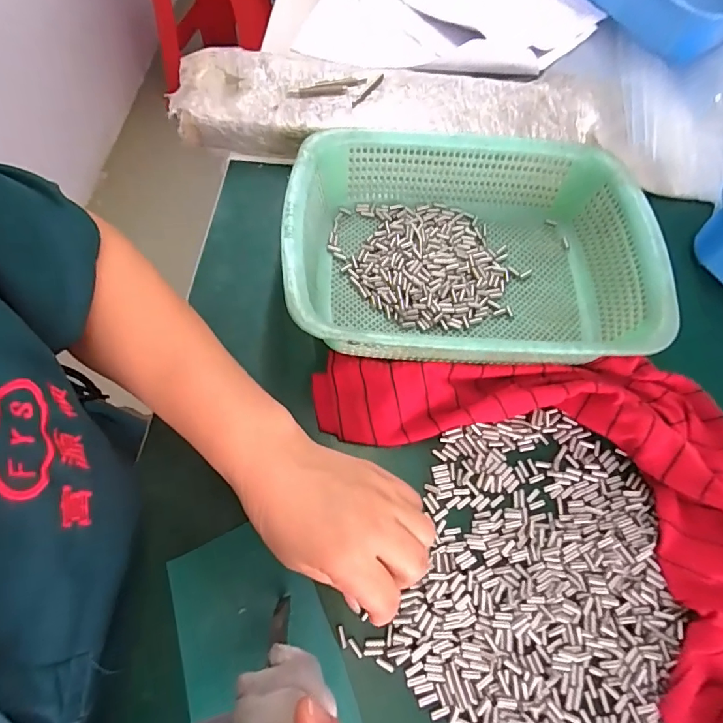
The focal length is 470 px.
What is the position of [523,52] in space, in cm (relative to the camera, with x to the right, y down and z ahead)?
(19.6, -37.5, 56.6)

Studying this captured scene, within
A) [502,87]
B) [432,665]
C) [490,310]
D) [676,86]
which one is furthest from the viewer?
[676,86]

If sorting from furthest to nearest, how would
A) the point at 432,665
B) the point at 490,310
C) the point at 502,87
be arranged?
the point at 502,87 → the point at 490,310 → the point at 432,665

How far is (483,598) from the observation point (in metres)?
0.330

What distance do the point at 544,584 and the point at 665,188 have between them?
44.5 centimetres

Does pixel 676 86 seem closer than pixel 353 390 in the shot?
No

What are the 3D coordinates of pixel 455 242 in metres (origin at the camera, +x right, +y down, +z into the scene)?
(0.091, -0.115, 0.448)

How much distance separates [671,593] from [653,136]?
1.652ft

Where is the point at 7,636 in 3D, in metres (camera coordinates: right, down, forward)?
(-0.132, 0.102, 0.173)

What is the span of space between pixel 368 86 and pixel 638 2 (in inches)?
15.40

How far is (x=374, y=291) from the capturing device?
0.420 meters

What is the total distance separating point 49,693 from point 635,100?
0.754 m

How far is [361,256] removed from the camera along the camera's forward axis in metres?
0.437

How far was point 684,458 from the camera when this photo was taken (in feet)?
1.145

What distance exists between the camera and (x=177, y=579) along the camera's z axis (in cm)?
32.7

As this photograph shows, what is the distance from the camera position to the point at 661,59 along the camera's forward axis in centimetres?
60.7

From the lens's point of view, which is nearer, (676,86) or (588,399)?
(588,399)

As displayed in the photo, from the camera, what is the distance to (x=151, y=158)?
55.84 inches

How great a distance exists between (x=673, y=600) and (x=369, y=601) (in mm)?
225

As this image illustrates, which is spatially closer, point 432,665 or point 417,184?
point 432,665

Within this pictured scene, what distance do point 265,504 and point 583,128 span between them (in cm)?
48.8

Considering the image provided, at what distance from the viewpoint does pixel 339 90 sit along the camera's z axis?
0.488 m

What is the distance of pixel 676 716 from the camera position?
304mm
